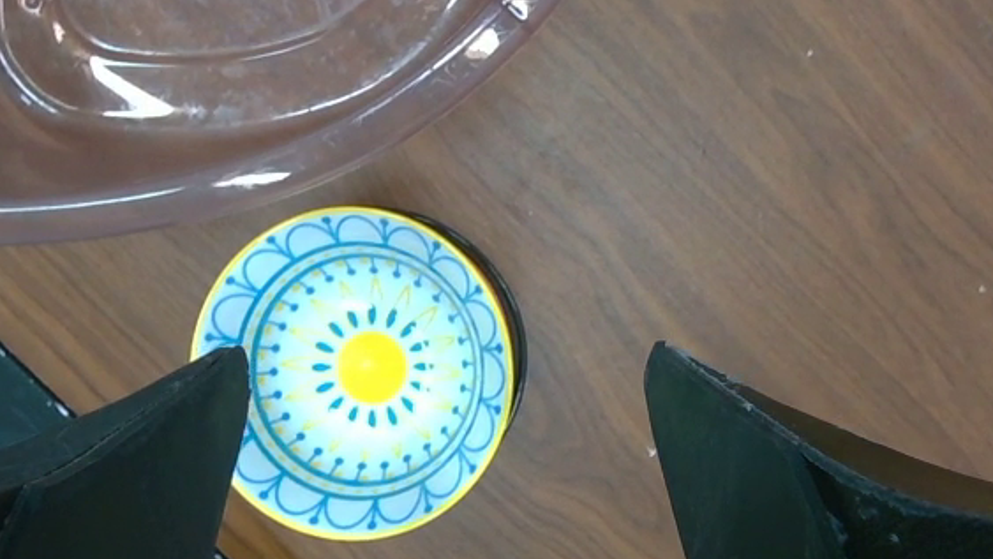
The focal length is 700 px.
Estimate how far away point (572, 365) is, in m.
0.358
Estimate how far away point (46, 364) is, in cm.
36.2
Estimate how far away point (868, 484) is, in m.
0.074
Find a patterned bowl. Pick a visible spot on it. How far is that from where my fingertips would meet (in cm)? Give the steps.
Where the fingertips would meet: at (444, 359), depth: about 14.9 cm
Patterned bowl: at (373, 325), depth: about 30.2 cm
Ahead = object depth - fingertip depth = 30.2 - 14.9 = 15.3 cm
Right of the fingertips: about -3.3 cm
Down from the fingertips: about 0.4 cm
Straight-line distance = sqrt(ahead^2 + right^2 + down^2) = sqrt(15.3^2 + (-3.3)^2 + 0.4^2) = 15.7 cm
